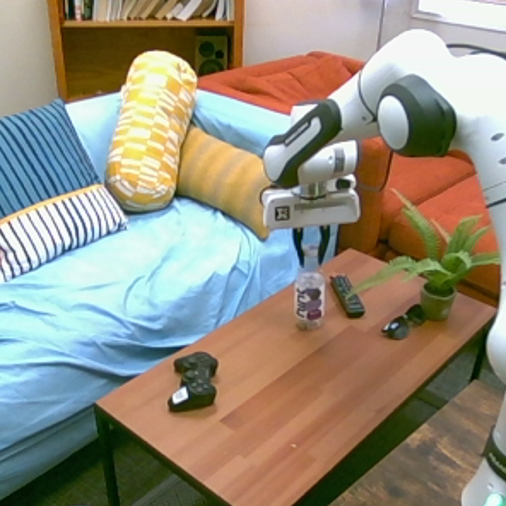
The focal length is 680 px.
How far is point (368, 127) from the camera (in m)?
1.032
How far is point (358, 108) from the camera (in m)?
1.021
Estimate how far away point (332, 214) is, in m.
1.398
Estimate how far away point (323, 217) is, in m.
1.401
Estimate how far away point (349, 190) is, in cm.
136.5
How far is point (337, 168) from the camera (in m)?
1.226
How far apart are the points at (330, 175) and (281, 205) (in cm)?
17.1
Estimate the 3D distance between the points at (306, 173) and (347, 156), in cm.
8.4
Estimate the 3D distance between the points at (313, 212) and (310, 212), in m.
0.007
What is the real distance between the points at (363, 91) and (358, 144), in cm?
22.4
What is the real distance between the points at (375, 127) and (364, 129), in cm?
1.7
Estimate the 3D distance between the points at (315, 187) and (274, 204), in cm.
9.2
